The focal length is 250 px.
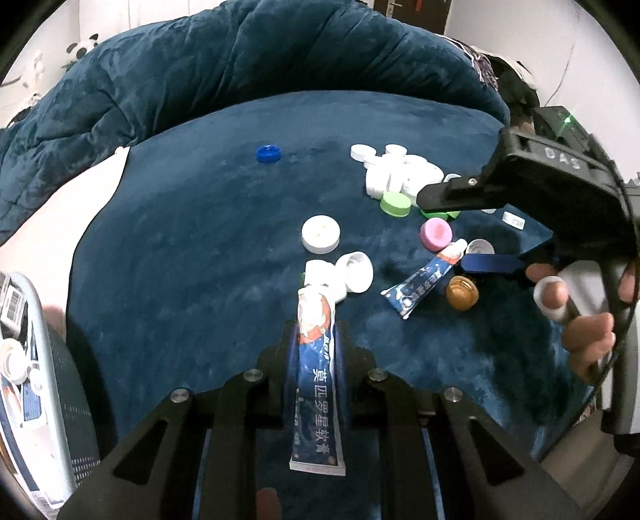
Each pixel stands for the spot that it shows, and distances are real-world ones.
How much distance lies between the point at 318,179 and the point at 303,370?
7.96 inches

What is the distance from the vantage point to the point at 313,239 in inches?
7.23

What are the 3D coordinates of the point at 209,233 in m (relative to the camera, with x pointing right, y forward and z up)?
(-0.098, 0.202, 0.029)

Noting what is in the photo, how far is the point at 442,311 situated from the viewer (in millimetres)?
174

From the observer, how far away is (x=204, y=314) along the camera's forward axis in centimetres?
16.3

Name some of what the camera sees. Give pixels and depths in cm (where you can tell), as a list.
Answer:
- light basket (36, 360)
- small blue cap (268, 154): 26.9 cm
- folded blue blanket (240, 72): 34.2 cm

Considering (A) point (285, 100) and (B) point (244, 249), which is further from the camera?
(A) point (285, 100)

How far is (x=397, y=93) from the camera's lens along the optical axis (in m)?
0.49

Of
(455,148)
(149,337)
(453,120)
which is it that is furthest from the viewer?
(453,120)

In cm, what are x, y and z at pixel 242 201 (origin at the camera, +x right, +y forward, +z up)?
(-7.5, 22.8, 6.3)

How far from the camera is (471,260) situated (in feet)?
0.59

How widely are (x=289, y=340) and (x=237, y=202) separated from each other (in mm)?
169

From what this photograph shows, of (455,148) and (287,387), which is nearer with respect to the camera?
(287,387)

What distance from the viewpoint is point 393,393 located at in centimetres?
7.1

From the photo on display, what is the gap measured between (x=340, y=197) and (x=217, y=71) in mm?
372

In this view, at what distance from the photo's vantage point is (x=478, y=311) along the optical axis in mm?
173

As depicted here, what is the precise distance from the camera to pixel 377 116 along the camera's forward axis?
1.271ft

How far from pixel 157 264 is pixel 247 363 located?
4.71 inches
